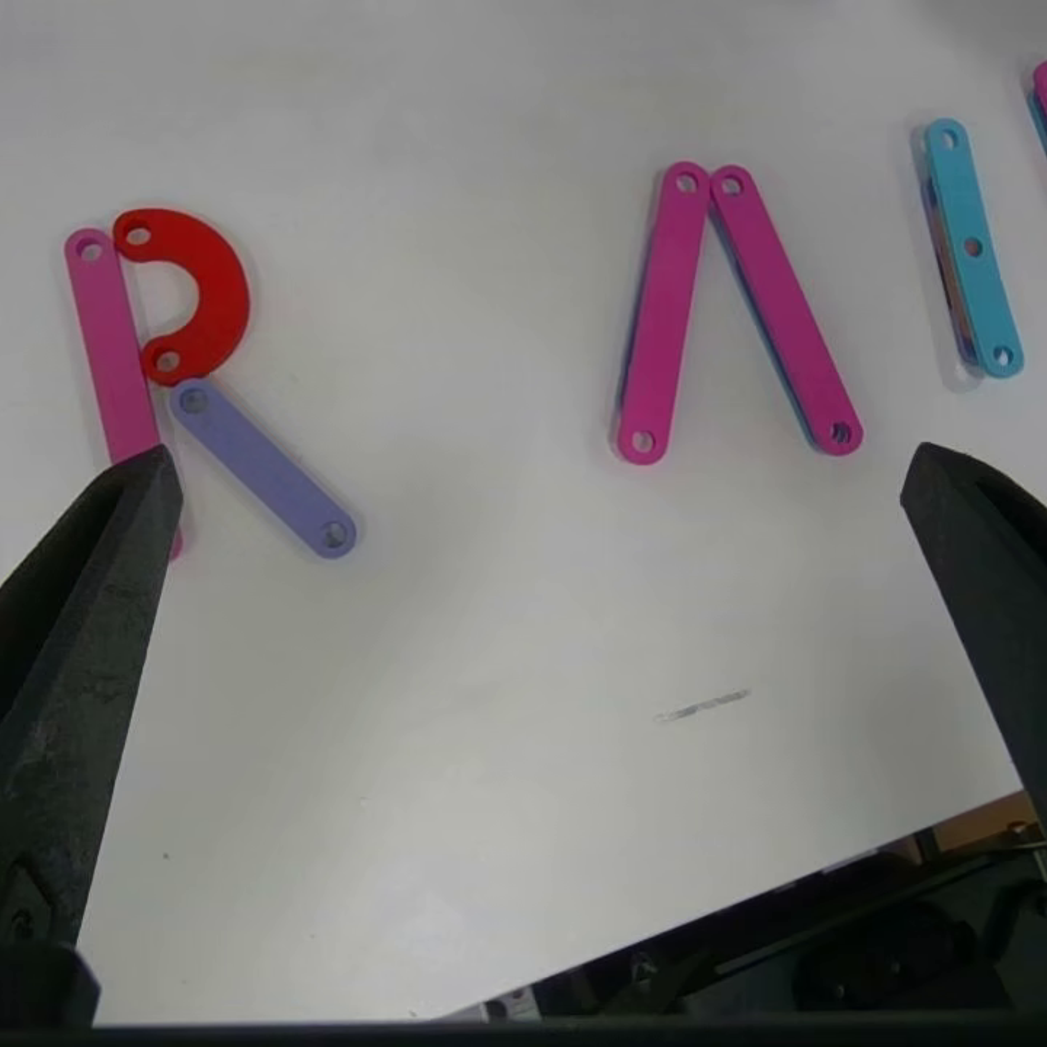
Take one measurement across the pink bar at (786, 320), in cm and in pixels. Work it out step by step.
Physical size ≈ 13.2 cm
Endpoints: (720, 169), (844, 453)
Size in pixels = √((844 - 720)² + (453 - 169)²) = 310 px
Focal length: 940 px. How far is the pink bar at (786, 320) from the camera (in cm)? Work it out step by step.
Distance from the camera = focal length × physical size / size in pixels = 940 × 13.2 / 310 = 40.0 cm
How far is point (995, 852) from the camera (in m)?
0.485
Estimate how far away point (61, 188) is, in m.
0.358
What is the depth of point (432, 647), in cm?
35.3
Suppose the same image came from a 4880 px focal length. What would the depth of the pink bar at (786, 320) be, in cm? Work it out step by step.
Distance from the camera = focal length × physical size / size in pixels = 4880 × 13.2 / 310 = 207.8 cm
